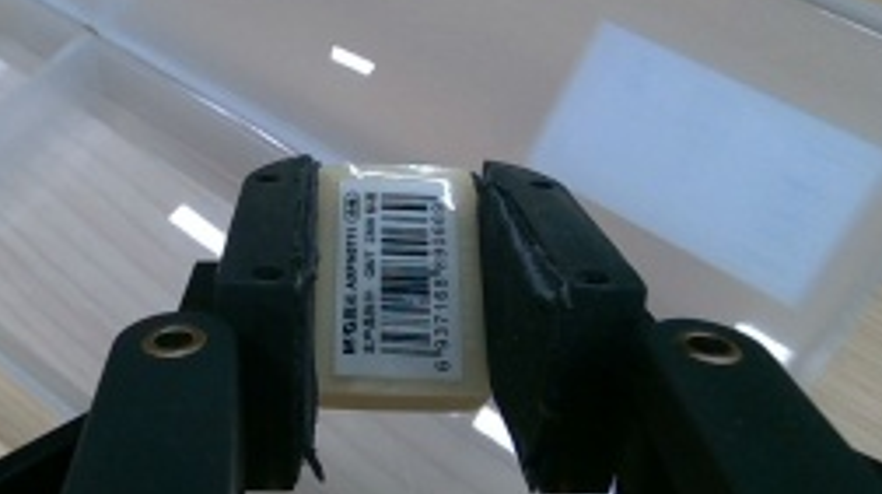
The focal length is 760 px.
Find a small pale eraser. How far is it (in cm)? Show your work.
Location: (400, 310)
Opposite edges: (402, 166), (402, 408)
Apparent size = 408 - 166 = 242 px
True size ≈ 3.0 cm
Depth = focal length * true size / apparent size = 760 * 3.0 / 242 = 9.4 cm
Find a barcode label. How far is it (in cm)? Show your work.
Location: (393, 250)
Opposite edges: (337, 280), (456, 280)
Apparent size = 456 - 337 = 119 px
True size ≈ 1.4 cm
Depth = focal length * true size / apparent size = 760 * 1.4 / 119 = 8.9 cm
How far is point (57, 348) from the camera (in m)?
0.160
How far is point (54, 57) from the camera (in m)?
0.207
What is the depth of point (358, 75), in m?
0.207
